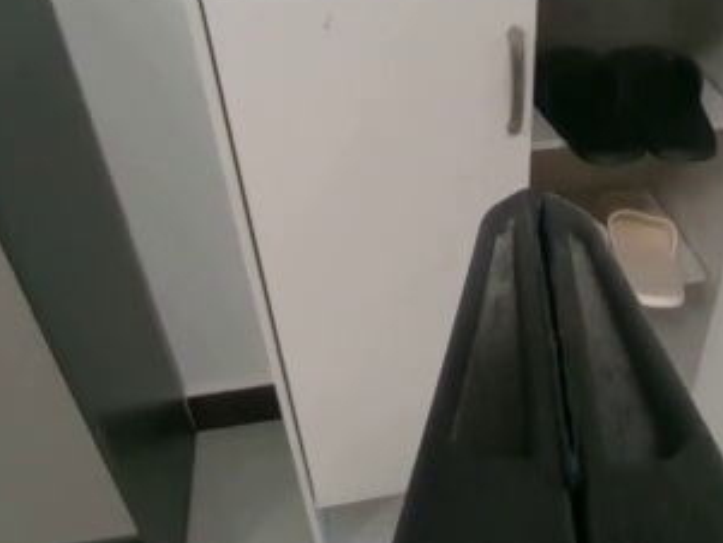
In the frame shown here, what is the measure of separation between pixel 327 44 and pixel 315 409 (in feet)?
1.30

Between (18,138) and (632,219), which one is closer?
(18,138)

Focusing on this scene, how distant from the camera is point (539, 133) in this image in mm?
744

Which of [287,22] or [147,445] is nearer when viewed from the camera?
[287,22]

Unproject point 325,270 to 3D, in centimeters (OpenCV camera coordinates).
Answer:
(-3.0, -0.1, 72.0)

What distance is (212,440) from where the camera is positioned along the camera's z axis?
1193mm

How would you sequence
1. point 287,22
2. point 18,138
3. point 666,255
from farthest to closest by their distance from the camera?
point 666,255
point 18,138
point 287,22

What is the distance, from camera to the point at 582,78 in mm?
776

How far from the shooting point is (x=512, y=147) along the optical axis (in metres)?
0.66

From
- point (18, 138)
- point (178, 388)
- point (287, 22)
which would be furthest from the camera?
point (178, 388)

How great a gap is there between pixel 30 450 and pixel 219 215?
0.33m

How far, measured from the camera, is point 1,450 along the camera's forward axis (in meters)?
0.82

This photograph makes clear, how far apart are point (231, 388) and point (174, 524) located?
0.21 meters

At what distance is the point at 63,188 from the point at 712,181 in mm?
647

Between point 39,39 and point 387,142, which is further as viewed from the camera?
point 39,39

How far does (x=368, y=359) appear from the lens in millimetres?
798

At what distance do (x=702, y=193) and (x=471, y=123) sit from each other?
1.110 feet

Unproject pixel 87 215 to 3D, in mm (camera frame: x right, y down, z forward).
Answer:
(-275, -58, 859)

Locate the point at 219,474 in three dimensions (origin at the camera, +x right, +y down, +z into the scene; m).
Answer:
(-0.193, 0.282, 1.154)

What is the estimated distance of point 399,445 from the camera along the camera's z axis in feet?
2.91

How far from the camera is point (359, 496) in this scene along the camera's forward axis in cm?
94.0

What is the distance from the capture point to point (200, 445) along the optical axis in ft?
3.91

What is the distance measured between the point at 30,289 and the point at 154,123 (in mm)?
279
